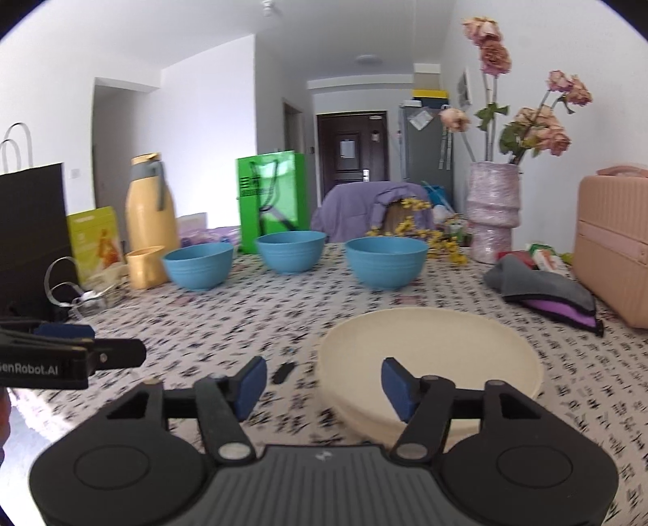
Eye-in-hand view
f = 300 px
[request] I need to know if pixel <84, 406> is closer than 150 mm to the camera.
A: Yes
B: No
[reply] B
[request] Guess how far pixel <308, 353> is from the lens.
A: 135 mm
B: 209 mm
C: 323 mm
[reply] C
[request] Depth estimate for pixel <387, 103>, please.
A: 4093 mm
B: 1016 mm
C: 2040 mm
[reply] A
[request] Estimate how far pixel <495, 357> lies from pixel <308, 353> in the physical scene.
A: 324 mm
B: 196 mm
[reply] B
[request] Looking at this photo, what's the depth of pixel <420, 90>?
A: 2669 mm
B: 696 mm
C: 355 mm
D: 1362 mm
[reply] A
